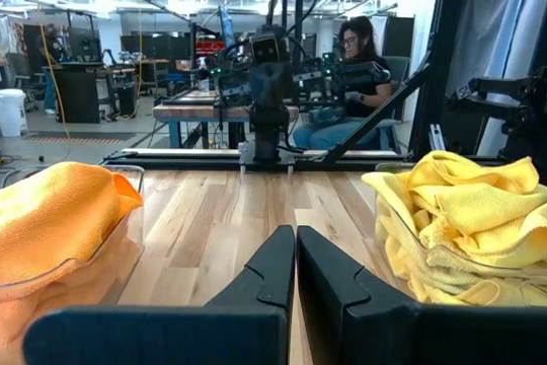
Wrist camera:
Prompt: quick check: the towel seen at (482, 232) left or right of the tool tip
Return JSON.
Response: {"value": "right"}

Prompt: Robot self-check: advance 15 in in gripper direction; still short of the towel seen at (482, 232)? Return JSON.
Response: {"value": false}

